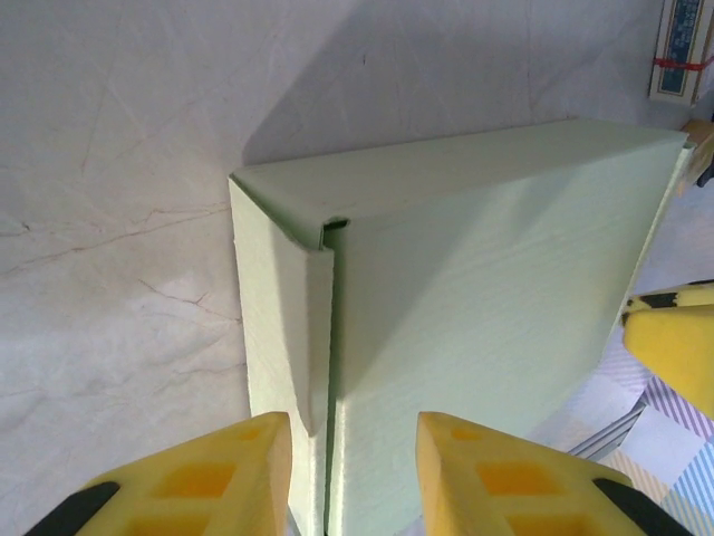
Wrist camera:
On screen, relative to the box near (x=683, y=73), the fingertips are lower.
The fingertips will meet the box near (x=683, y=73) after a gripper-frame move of 14 cm to the right, 7 cm up and 13 cm forward.
